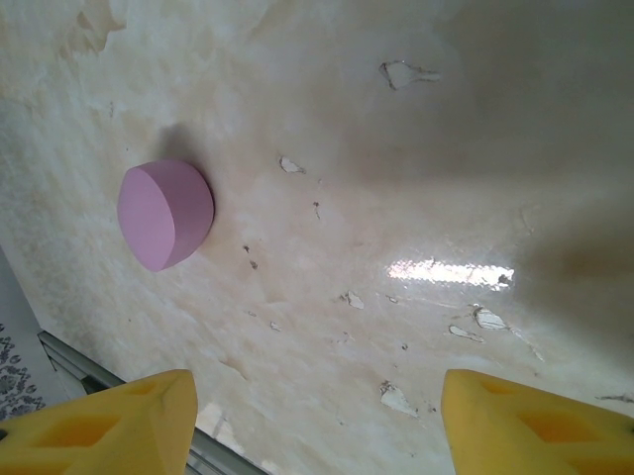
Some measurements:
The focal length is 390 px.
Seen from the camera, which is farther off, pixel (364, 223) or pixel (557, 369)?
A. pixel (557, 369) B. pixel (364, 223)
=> B
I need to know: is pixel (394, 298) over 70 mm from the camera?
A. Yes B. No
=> A
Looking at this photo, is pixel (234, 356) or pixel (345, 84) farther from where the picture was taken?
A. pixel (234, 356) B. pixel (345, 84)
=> A
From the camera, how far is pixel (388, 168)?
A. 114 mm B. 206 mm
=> A
